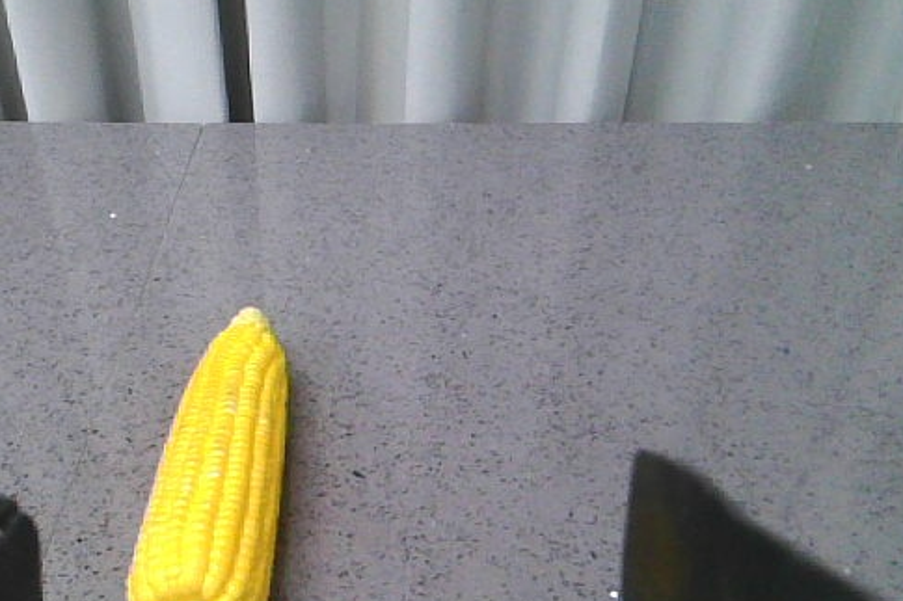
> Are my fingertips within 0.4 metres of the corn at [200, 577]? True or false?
True.
